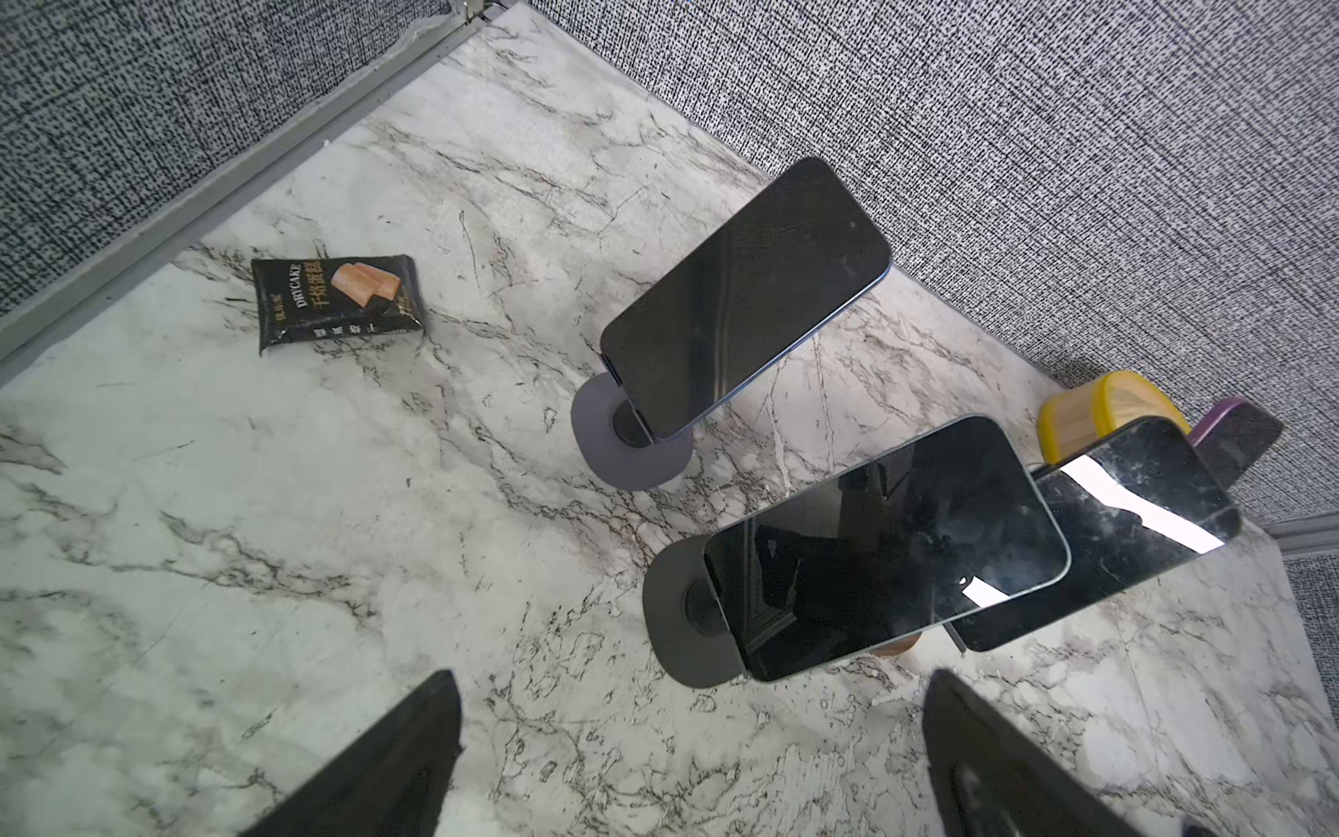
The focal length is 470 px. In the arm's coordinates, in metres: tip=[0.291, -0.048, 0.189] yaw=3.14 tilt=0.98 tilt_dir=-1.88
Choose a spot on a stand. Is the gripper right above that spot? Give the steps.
Stand: pixel (681, 631)
Spot straight below the gripper: (546, 676)
Gap right in the image ≈ 0.075 m
Gap up in the image ≈ 0.021 m
Image right, in the arm's axes = (cos(yaw), sin(yaw)) = (cos(3.14), sin(3.14)) = (-1.000, 0.002)
Image up, in the arm's axes = (-sin(yaw), cos(yaw)) = (-0.002, -1.000)
Move = gap right × image right + gap up × image up = 0.075 × (-1.000, 0.002) + 0.021 × (-0.002, -1.000) = (-0.075, -0.021) m
New position = tip + move = (0.291, -0.048) + (-0.075, -0.021) = (0.216, -0.069) m
Length of the move = √((-0.075)² + (-0.021)²) = 0.078 m
Lined up (within 0.02 m)? 0.078 ≥ 0.02, so no
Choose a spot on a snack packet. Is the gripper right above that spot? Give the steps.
Snack packet: pixel (336, 301)
Spot straight below the gripper: (546, 676)
Gap right in the image ≈ -0.132 m
Gap up in the image ≈ 0.170 m
Image right, in the arm's axes = (cos(yaw), sin(yaw)) = (cos(3.14), sin(3.14)) = (-1.000, 0.002)
Image up, in the arm's axes = (-sin(yaw), cos(yaw)) = (-0.002, -1.000)
Move = gap right × image right + gap up × image up = -0.132 × (-1.000, 0.002) + 0.170 × (-0.002, -1.000) = (0.132, -0.170) m
New position = tip + move = (0.291, -0.048) + (0.132, -0.170) = (0.423, -0.218) m
Length of the move = √(0.132² + (-0.170)²) = 0.215 m
Lined up (within 0.02 m)? 0.215 ≥ 0.02, so no
